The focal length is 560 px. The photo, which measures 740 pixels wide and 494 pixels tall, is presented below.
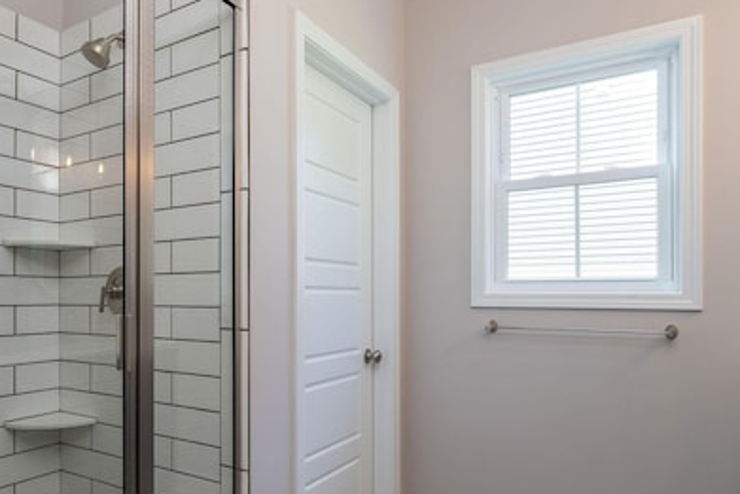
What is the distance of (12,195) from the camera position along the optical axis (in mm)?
1567

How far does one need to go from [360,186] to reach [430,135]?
0.40 meters

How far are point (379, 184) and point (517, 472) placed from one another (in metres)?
1.34

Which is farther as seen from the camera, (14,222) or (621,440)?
(621,440)

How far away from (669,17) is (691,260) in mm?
872

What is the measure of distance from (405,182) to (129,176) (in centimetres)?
146

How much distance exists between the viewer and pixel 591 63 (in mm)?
2404

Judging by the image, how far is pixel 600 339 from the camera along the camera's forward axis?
89.6 inches

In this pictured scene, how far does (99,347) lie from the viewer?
1.45m

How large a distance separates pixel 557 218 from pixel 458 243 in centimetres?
40

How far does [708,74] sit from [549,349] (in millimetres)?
1108

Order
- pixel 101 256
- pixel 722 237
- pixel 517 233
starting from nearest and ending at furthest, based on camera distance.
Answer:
pixel 101 256 → pixel 722 237 → pixel 517 233

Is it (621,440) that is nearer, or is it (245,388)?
(245,388)

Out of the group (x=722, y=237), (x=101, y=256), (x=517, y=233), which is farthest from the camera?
(x=517, y=233)

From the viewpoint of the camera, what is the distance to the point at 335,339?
223 cm

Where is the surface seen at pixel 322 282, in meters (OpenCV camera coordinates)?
(-0.19, 0.14, 2.16)

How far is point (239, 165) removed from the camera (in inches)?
63.3

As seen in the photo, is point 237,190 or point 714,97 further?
point 714,97

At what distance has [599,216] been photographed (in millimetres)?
2381

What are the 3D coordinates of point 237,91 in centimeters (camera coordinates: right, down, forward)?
(-40, -45, 163)

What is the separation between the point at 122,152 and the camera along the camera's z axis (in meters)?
1.40

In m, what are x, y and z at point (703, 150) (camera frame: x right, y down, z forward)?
(1.13, -0.32, 2.17)

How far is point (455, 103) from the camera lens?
256 cm
